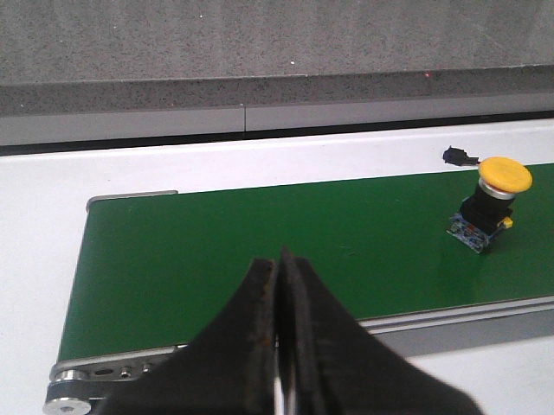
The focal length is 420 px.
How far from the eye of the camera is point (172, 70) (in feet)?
1.678

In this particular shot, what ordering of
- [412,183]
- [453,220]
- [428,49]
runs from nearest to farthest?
[453,220] → [412,183] → [428,49]

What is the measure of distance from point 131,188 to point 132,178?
17mm

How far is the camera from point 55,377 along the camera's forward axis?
26.9 centimetres

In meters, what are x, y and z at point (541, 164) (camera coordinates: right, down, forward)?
(0.273, -0.025, 0.443)

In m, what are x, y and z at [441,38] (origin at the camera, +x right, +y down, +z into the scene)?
(0.235, -0.215, 0.614)

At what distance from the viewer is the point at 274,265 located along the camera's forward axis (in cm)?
11.5

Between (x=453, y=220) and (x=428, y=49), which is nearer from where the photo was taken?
(x=453, y=220)

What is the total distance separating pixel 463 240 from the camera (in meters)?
0.362

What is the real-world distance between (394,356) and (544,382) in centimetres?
36.2

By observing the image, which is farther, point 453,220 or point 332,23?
point 332,23

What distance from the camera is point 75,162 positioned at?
52.5 cm

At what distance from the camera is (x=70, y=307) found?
0.305 m

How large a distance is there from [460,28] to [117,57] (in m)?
0.496

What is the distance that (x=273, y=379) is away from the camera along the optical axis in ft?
0.244

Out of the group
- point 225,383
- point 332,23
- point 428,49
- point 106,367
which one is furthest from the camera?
point 332,23

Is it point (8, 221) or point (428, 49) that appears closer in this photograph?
point (8, 221)

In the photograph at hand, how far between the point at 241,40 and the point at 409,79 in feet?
0.757

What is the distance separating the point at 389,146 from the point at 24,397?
479 millimetres

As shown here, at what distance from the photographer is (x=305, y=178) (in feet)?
1.714

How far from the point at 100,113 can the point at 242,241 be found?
0.930ft

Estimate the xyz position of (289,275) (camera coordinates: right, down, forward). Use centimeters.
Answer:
(0.3, 2.2, 10.8)

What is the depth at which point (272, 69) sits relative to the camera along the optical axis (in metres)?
0.525
